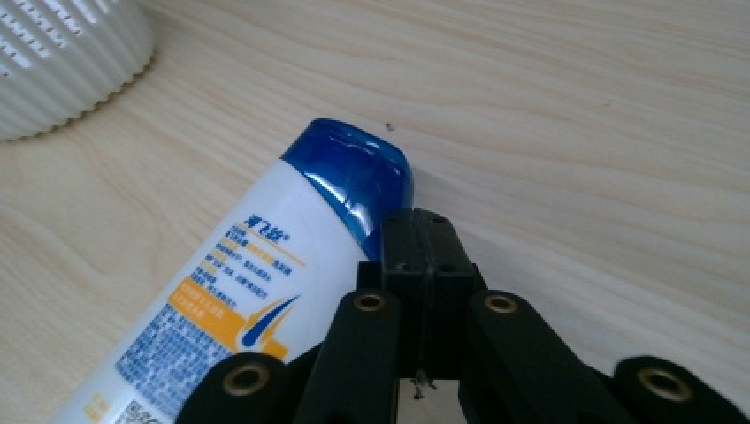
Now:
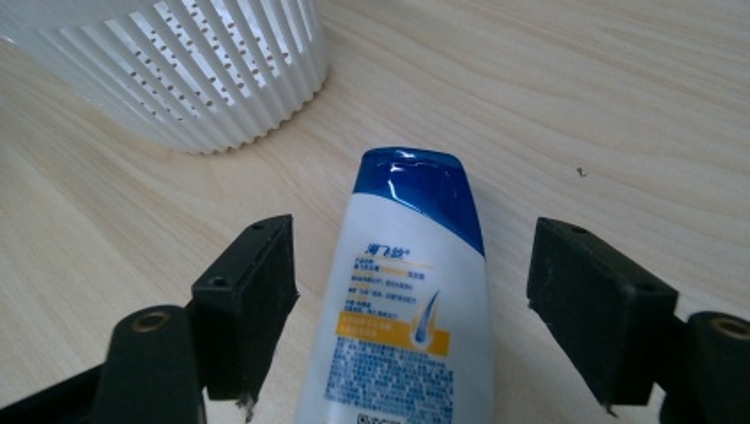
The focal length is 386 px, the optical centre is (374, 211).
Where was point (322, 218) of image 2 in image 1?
[123, 194]
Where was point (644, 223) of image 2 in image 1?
[444, 172]
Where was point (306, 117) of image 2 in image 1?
[126, 98]
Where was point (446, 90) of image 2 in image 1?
[269, 63]
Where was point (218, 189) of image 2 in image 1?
[18, 175]
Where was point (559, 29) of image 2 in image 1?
[386, 2]
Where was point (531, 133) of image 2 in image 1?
[345, 96]
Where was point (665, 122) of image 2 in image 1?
[474, 77]
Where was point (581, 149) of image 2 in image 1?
[391, 107]
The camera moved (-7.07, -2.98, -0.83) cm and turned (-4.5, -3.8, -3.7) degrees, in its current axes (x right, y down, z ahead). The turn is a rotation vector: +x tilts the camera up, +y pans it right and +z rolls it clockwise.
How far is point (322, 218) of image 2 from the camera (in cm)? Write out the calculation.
Same point in image 1: (123, 194)
Lens distortion: small
Corrected for the turn = (123, 194) rotated by (4.5, 3.8, 3.7) degrees = (159, 150)
Disparity in x = 159 - 322 = -163 px
Pixels from centre = 159 - 374 = -215 px
Depth = (focal length * move right - pixels from centre * move ahead) / disparity = (386 * (-7.07) - (-215) * (-0.83)) / (-163) = (-2729.02 - 178.45) / (-163) = -2907.47 / (-163) = 17.8 cm
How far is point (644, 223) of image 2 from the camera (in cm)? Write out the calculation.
Same point in image 1: (444, 172)
Lens distortion: small
Corrected for the turn = (444, 172) rotated by (4.5, 3.8, 3.7) degrees = (475, 146)
Disparity in x = 475 - 644 = -169 px
Pixels from centre = 475 - 374 = 101 px
Depth = (focal length * move right - pixels from centre * move ahead) / disparity = (386 * (-7.07) - 101 * (-0.83)) / (-169) = (-2729.02 - (-83.83)) / (-169) = -2645.19 / (-169) = 15.7 cm
